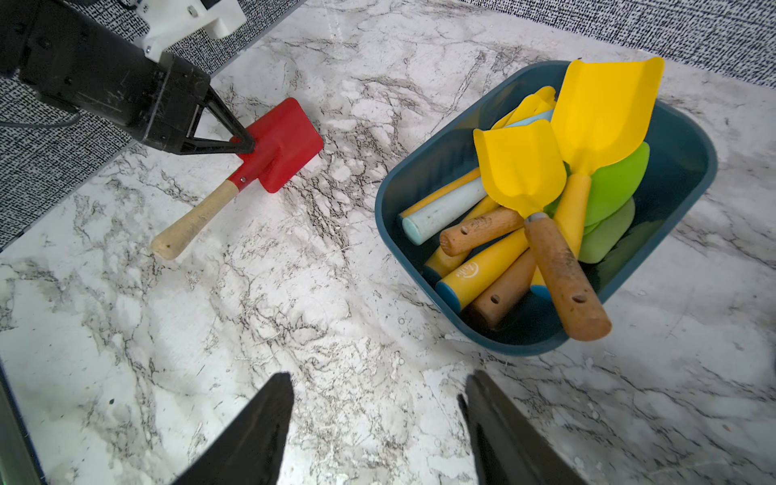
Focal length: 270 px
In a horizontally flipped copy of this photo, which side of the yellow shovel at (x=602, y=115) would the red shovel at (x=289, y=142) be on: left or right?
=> right
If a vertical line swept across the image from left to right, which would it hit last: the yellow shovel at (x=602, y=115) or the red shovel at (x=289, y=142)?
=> the yellow shovel
